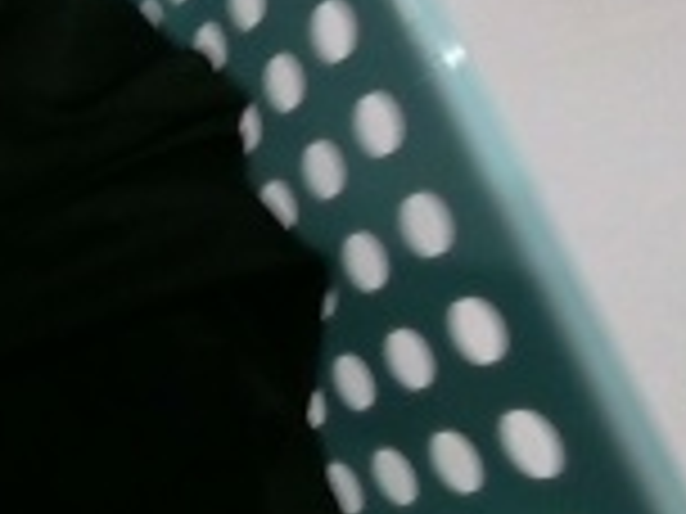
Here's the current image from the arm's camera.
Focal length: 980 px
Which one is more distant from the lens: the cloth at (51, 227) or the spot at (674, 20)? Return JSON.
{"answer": "spot at (674, 20)"}
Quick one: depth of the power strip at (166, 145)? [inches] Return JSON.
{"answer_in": null}
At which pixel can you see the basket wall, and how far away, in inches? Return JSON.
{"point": [367, 137], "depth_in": 5.5}
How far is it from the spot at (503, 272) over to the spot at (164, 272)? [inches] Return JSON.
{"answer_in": 1.9}
